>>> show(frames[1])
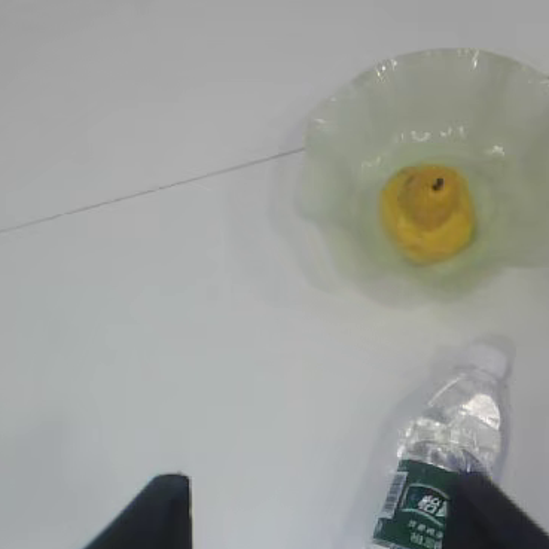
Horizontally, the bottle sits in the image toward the right.
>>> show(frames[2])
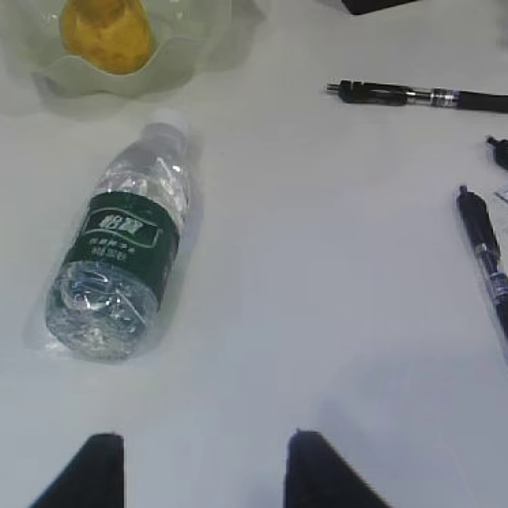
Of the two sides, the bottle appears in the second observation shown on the left.
